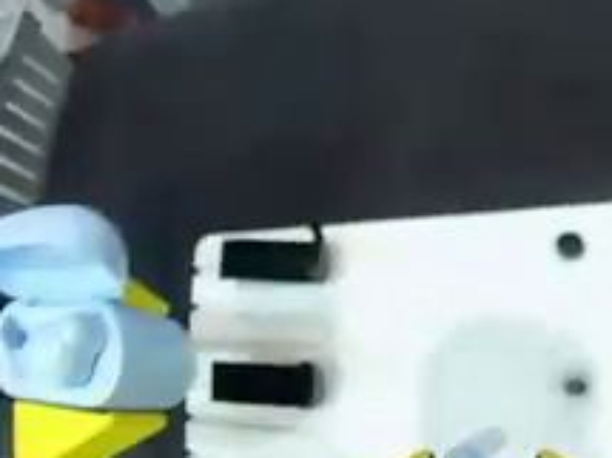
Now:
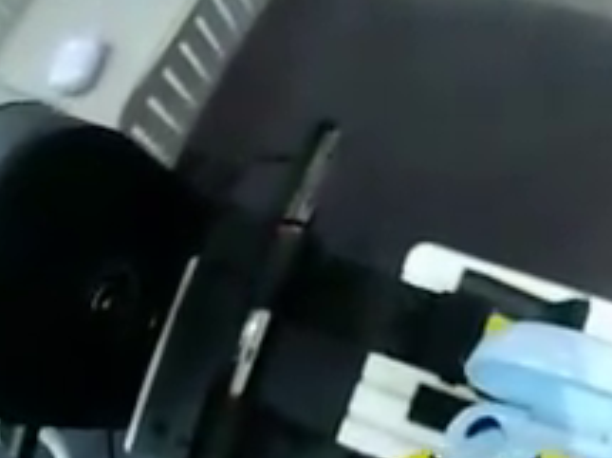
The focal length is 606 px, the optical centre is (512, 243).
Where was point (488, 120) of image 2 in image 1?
[243, 104]
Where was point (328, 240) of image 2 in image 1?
[145, 268]
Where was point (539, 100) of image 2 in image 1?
[282, 65]
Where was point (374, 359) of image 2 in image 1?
[198, 359]
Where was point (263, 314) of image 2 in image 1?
out of view
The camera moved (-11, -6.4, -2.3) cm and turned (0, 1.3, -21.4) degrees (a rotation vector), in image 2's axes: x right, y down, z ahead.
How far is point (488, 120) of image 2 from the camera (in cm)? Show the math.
Match in image 1: (243, 104)
Lens distortion: too large to triangulate
Estimated depth ~ 34.2 cm
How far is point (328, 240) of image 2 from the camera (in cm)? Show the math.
Match in image 1: (145, 268)
Lens distortion: too large to triangulate
Estimated depth ~ 32.6 cm
